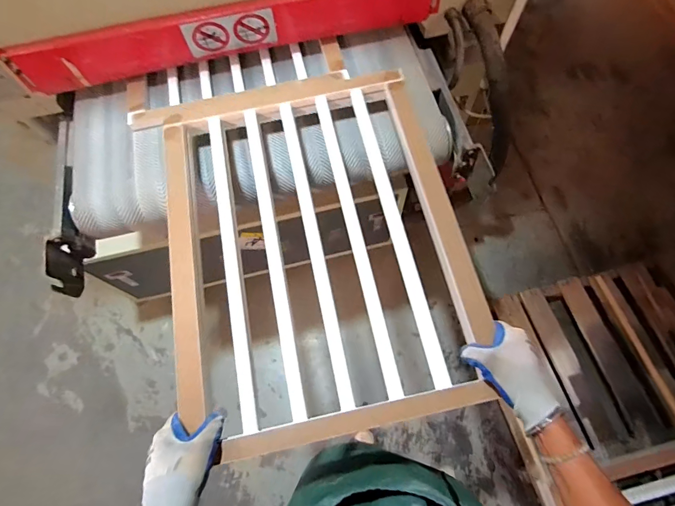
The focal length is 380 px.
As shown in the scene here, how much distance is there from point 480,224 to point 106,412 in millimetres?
1802

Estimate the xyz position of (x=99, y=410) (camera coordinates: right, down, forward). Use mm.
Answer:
(-1000, 661, 1599)

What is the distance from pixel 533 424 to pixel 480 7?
887 millimetres

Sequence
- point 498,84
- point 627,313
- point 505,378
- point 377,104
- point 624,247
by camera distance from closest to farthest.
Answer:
point 505,378
point 377,104
point 498,84
point 627,313
point 624,247

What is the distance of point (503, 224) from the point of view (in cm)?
169.5

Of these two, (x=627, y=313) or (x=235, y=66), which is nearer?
(x=235, y=66)

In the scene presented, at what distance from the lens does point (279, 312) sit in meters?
0.59

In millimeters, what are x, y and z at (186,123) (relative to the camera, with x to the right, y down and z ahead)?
(-292, -250, 733)

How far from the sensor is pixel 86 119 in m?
0.85

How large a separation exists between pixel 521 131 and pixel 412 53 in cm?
134.5

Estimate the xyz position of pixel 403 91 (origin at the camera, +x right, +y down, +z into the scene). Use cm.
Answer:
(12.6, -30.6, 72.1)

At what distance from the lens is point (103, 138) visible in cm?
82.9

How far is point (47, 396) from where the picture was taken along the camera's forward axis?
1.63 meters

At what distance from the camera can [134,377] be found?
1.56m

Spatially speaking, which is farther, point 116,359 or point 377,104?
point 116,359

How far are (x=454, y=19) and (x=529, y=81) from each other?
50.73 inches

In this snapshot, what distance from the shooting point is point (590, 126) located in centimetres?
203.1

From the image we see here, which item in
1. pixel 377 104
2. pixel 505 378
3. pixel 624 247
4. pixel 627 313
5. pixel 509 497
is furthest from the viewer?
pixel 624 247

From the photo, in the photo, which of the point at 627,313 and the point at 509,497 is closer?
the point at 509,497

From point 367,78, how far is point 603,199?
1.48 m

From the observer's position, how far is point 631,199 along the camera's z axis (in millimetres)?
1648

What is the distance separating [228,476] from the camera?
4.535 feet

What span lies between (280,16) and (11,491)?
6.875 ft
